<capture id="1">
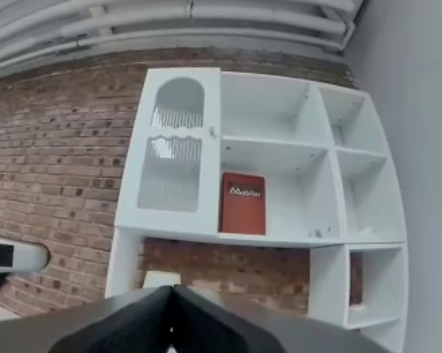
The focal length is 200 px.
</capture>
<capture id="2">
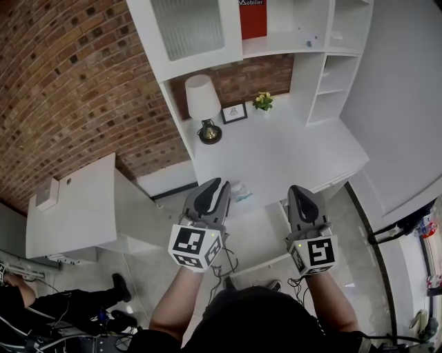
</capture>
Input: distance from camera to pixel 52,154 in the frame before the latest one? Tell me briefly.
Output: Depth: 36.8 inches.
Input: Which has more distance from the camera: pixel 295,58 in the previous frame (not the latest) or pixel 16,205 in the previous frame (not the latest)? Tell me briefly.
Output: pixel 295,58 in the previous frame (not the latest)
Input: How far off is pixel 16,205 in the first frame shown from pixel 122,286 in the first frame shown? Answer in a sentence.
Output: My estimate is 35.3 inches.
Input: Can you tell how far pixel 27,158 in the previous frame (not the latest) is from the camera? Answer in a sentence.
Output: It's roughly 35.6 inches from the lens.
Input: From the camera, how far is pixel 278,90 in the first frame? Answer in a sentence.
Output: It's about 35.3 inches away.
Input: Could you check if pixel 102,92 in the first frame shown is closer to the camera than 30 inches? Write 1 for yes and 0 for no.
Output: 0
